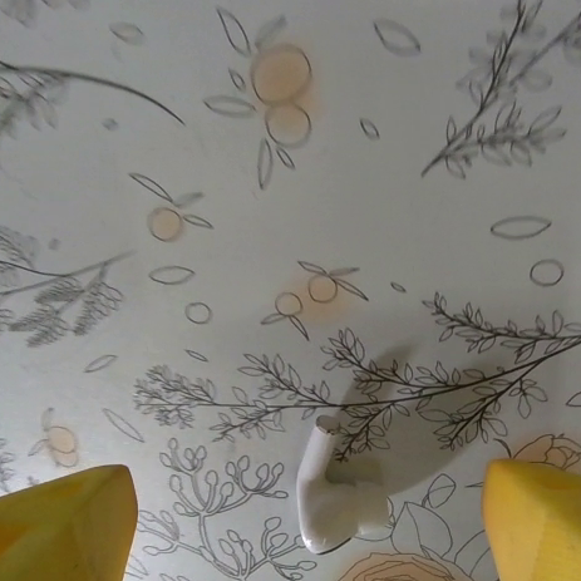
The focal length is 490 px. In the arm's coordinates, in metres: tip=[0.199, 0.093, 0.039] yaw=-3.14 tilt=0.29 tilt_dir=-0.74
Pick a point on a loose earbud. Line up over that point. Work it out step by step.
Loose earbud: pixel (334, 500)
Where the gripper would land: (330, 427)
Error right in the image ~ 0.001 m
Error up in the image ~ -0.020 m
Image right, in the arm's axes = (cos(yaw), sin(yaw)) = (cos(-3.14), sin(-3.14)) = (-1.000, -0.002)
Image up, in the arm's axes = (-sin(yaw), cos(yaw)) = (0.002, -1.000)
Move = error right * image right + error up * image up = 0.001 * (-1.000, -0.002) + (-0.020) * (0.002, -1.000) = (-0.001, 0.020) m
Goal = tip + move = (0.199, 0.093) + (-0.001, 0.020) = (0.198, 0.113) m
Distance to move = sqrt((-0.001)**2 + 0.020**2) = 0.02002 m
Already lined up (within 0.02 m)? 0.02002 >= 0.02, so no
